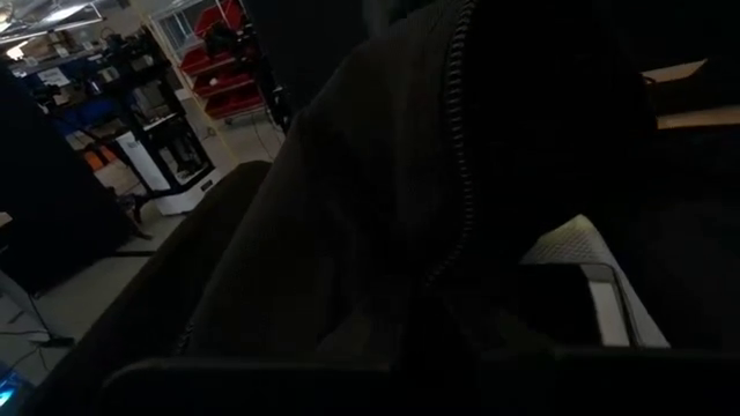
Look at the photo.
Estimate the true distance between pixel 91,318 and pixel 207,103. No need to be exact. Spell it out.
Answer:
eleven feet
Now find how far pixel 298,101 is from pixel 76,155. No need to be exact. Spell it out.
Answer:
eight feet
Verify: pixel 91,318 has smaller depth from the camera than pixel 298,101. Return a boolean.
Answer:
false
